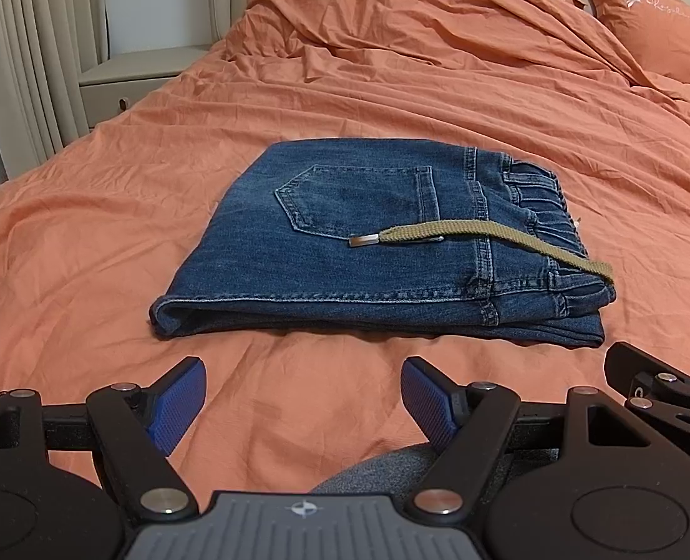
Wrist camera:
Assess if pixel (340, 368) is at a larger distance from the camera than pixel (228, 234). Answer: no
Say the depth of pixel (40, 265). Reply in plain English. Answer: Pixel (40, 265) sits about 0.334 m away.
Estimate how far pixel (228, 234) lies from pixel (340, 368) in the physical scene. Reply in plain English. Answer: Just about 0.146 m.
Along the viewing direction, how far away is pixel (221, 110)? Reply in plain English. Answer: 0.607 m or so.
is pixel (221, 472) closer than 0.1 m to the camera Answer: no
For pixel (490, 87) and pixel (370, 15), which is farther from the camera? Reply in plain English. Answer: pixel (370, 15)
